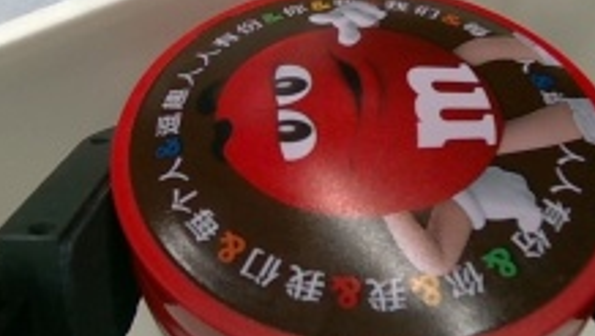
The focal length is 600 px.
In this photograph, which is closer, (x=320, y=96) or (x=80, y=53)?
(x=320, y=96)

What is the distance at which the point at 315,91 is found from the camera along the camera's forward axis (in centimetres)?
6.6

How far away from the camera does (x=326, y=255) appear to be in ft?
0.179

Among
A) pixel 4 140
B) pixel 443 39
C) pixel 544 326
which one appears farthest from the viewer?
pixel 4 140

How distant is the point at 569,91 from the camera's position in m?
0.069

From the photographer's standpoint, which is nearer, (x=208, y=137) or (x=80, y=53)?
(x=208, y=137)

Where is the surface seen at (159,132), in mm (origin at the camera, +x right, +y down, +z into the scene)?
(-15, -4, 66)

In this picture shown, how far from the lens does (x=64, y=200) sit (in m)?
0.066

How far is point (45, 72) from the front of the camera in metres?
0.093

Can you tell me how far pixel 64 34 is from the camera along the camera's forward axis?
8.9cm

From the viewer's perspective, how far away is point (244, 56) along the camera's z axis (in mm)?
72

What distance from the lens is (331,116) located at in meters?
0.064

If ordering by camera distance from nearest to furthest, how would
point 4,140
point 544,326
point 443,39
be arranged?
point 544,326
point 443,39
point 4,140

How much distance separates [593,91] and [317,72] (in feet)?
0.108

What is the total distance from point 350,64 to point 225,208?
2.4cm

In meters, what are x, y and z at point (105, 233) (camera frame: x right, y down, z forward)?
(-0.022, 0.007, 0.068)

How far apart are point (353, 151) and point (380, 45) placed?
0.018 meters

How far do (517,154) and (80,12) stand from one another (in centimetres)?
6.6

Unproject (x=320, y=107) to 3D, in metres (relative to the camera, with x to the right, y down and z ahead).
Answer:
(0.003, -0.007, 0.065)

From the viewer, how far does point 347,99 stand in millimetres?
65

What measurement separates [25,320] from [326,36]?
0.153 ft

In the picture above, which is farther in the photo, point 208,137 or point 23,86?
point 23,86
